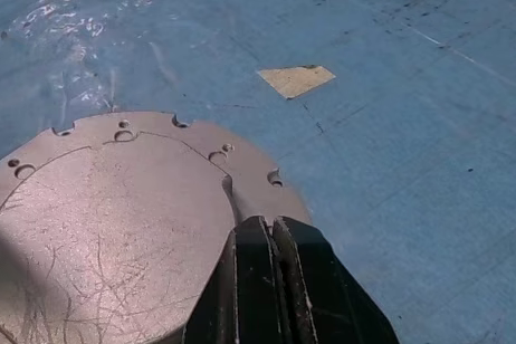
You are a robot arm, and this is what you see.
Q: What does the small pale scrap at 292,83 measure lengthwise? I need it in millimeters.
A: 27
